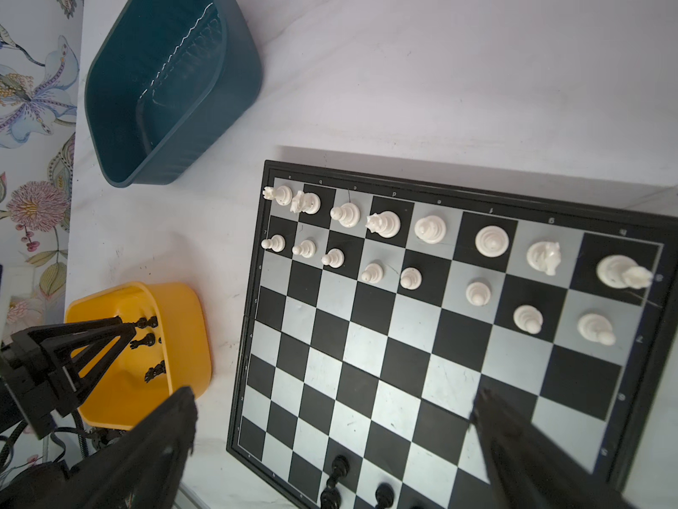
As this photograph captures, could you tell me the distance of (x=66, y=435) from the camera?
0.45 meters

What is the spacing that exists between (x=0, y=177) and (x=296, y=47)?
583mm

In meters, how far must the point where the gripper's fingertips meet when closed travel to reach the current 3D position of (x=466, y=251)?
0.16

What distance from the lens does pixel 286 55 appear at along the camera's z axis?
293 millimetres

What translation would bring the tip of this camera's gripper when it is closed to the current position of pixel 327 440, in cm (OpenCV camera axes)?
(-0.8, 11.9, 18.2)

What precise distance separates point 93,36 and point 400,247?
62.4cm

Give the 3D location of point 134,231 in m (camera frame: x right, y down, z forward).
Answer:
(-0.319, -0.034, 0.436)

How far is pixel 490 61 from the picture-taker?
0.21 metres

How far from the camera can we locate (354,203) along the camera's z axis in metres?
0.25

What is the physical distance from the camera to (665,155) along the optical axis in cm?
17.9

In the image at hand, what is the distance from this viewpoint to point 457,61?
22.4 centimetres

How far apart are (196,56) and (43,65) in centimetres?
37.4

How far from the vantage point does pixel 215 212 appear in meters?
0.35

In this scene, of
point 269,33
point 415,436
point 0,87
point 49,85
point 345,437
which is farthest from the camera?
point 49,85

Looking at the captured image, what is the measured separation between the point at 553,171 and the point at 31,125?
2.558 feet

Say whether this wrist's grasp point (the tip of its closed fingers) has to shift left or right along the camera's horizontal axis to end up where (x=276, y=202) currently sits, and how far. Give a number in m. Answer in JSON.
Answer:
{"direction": "left", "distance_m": 0.061}

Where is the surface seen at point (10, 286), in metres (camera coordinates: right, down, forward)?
(-0.287, 0.026, 0.243)

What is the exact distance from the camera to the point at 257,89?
30.2cm

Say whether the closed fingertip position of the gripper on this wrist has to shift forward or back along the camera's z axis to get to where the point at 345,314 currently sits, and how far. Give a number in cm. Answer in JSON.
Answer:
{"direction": "forward", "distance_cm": 16.4}

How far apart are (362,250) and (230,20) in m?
0.23

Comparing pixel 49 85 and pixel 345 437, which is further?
pixel 49 85

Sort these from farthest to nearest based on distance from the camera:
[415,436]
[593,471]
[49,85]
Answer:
[49,85] > [415,436] > [593,471]

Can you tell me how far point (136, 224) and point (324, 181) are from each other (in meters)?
0.35

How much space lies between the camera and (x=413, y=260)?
9.04 inches

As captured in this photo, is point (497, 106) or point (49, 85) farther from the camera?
point (49, 85)

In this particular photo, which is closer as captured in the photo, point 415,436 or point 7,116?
point 415,436

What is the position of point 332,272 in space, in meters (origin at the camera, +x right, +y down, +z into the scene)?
(-0.007, 0.015, 0.263)
